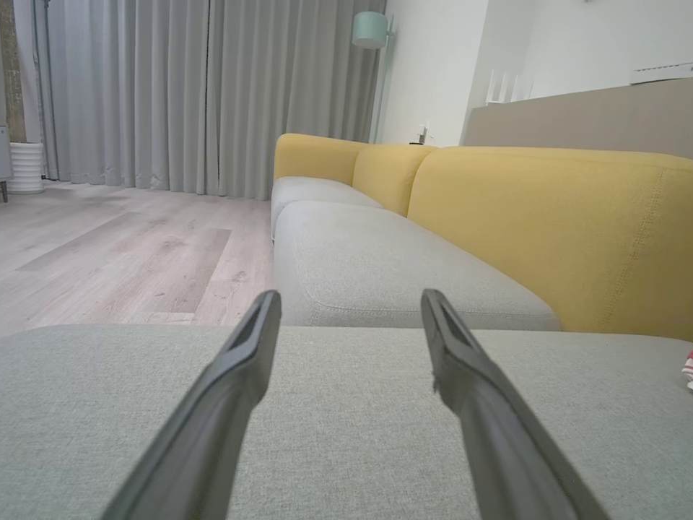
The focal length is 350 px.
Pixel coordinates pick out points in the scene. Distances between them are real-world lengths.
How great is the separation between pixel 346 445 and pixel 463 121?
1929mm

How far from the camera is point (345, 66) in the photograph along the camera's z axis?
135.69 inches

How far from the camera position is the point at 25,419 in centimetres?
24.5

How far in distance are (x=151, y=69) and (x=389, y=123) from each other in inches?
83.48

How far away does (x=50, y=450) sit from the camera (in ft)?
0.727

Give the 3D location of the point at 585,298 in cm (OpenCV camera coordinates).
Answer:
(50.3, 8.1, 72.5)

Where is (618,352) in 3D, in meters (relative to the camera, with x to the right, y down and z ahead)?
(0.380, 0.129, 0.475)

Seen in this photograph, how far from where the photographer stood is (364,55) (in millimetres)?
3457

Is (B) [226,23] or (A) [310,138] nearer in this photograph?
(A) [310,138]

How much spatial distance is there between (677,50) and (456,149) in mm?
754

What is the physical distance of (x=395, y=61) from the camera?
10.022 ft

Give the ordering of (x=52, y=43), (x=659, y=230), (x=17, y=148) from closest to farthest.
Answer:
(x=659, y=230), (x=17, y=148), (x=52, y=43)

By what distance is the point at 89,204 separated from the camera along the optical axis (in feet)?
8.139

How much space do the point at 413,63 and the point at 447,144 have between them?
98.2cm

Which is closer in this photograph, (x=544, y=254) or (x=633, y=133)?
(x=544, y=254)

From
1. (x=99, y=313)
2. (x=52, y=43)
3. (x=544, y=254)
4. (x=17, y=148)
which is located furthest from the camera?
(x=52, y=43)

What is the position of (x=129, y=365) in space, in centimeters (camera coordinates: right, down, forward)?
(-20.3, 9.9, 32.3)

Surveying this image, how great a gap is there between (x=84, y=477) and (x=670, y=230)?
90.3 cm

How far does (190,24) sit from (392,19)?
1.756 m

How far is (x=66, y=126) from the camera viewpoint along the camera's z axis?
3.070 m

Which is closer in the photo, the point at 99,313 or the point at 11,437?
the point at 11,437

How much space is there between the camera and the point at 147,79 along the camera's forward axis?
311.0 cm

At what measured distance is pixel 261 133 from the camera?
3452 mm
